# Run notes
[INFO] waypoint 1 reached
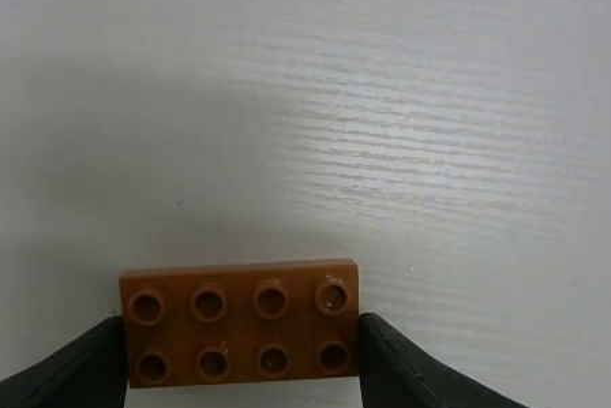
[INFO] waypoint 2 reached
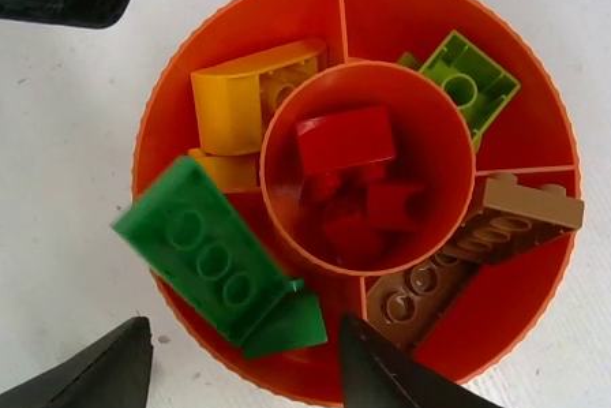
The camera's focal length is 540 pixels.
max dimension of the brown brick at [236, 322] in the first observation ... 6.1cm.
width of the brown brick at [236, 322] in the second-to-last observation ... 3.1cm.
